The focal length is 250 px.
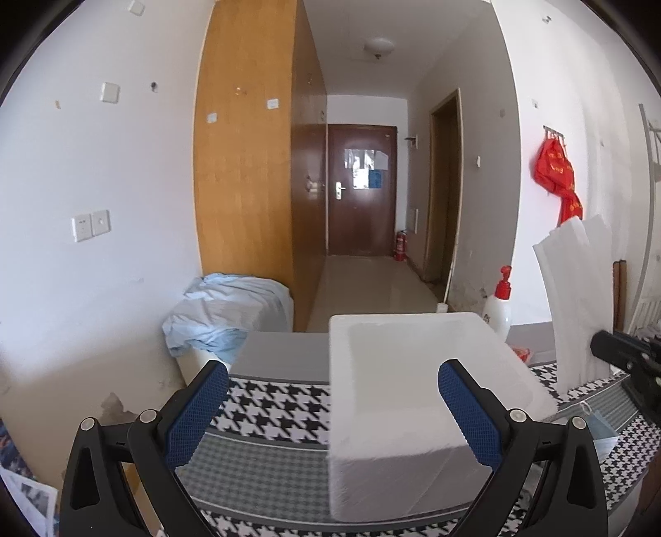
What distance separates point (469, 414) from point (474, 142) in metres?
2.035

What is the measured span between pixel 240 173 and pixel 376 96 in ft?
9.984

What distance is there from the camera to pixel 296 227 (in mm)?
1452

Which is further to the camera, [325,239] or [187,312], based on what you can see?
[325,239]

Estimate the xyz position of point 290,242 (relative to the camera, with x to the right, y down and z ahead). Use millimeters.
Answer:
(-222, -239, 1332)

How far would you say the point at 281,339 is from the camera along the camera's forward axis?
510mm

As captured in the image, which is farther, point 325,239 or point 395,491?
point 325,239

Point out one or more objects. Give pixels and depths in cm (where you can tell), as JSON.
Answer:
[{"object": "square white foam box", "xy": [417, 388], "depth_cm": 29.5}, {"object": "tall wooden wardrobe", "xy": [248, 165], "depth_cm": 117.6}, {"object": "red bag", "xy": [558, 177]}, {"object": "dark brown door", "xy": [362, 190], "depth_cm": 349.7}]

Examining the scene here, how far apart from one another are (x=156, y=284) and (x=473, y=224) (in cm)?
202.9

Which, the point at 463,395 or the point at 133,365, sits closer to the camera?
the point at 463,395

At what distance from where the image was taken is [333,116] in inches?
122.09

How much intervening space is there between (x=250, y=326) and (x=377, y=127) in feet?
11.219

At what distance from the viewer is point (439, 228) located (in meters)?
2.577

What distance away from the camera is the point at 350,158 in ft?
10.931

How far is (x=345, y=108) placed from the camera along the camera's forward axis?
304.7cm

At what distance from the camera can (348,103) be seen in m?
3.016

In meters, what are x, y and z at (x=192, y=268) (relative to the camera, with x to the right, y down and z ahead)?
(-0.798, -0.108, 1.299)

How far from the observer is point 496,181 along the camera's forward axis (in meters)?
1.263
